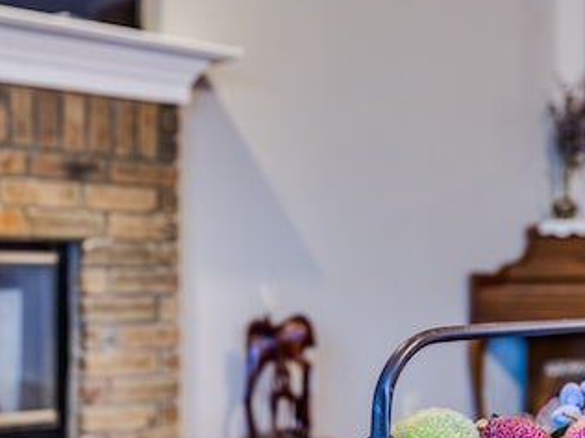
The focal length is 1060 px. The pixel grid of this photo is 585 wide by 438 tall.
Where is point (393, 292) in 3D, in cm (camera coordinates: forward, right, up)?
(357, 34, -25)

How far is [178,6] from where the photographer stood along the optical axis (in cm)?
308

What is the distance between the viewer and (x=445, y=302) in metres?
3.74

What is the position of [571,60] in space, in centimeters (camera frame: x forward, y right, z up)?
(416, 106, 60)

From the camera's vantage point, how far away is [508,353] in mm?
3953

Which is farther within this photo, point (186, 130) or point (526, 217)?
point (526, 217)

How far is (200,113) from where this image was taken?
3104 mm

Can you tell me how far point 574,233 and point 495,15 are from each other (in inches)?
33.6

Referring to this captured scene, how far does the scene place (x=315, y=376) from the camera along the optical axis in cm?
332

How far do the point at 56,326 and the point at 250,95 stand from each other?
3.03ft

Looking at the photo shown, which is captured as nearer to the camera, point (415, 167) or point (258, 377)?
point (258, 377)

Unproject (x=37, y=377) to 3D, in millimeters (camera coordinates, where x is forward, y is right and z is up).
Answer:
(2831, -695, -433)

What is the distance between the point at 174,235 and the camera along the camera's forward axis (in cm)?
301

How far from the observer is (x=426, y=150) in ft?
12.2

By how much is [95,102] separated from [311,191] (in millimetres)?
819

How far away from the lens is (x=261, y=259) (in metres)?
3.22

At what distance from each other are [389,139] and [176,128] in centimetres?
87

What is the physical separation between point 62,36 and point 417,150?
1436 mm

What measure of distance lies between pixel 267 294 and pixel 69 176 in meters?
0.70

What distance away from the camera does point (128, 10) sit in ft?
9.96

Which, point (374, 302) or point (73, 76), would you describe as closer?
point (73, 76)
